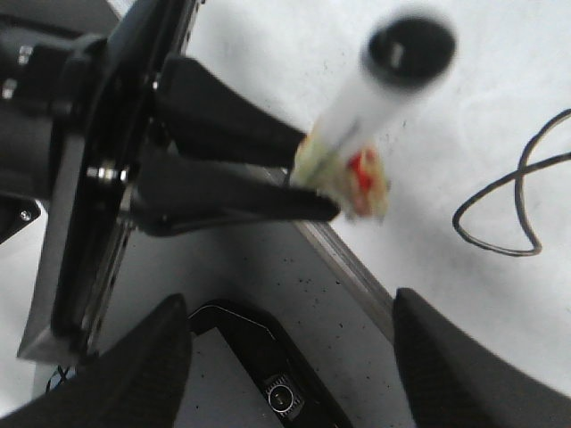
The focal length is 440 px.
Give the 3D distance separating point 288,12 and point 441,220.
Looks like 13.2 cm.
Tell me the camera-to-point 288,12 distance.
Maybe 23.1 cm.
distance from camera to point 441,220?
It's roughly 20.5 cm from the lens.
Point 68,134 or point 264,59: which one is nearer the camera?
It's point 68,134.
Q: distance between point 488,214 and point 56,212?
That's roughly 16.5 cm.
